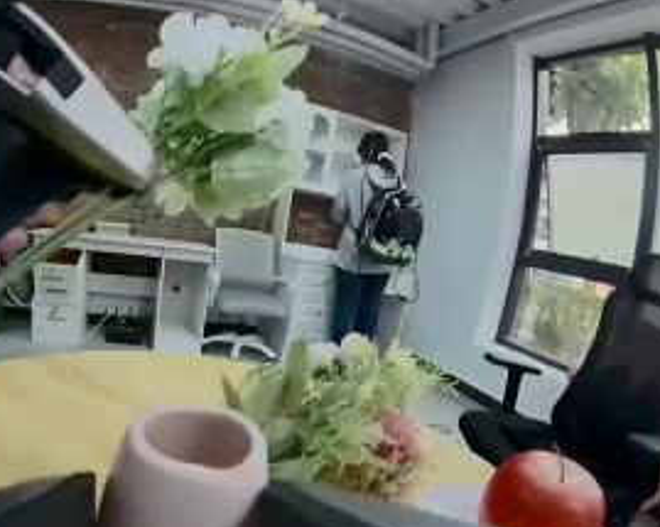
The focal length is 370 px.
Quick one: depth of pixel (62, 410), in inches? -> 10.3 inches
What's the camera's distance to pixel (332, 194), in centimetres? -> 303.2 centimetres
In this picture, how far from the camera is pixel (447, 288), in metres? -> 3.149 metres
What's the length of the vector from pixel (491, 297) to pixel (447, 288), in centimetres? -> 38.3 centimetres
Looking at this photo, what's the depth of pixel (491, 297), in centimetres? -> 286.7 centimetres
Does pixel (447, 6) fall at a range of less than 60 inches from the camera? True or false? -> False
